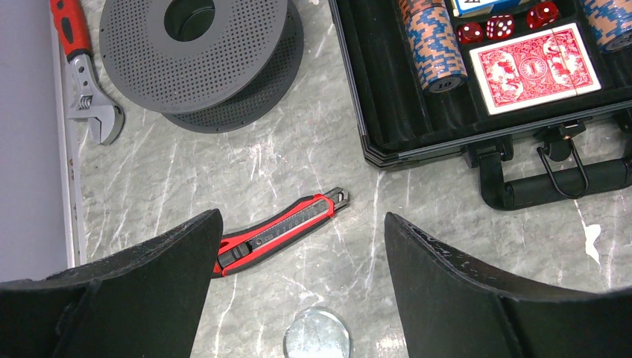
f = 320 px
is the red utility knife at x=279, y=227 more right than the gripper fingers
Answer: no
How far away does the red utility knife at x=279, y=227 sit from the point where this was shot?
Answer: 31.4 cm
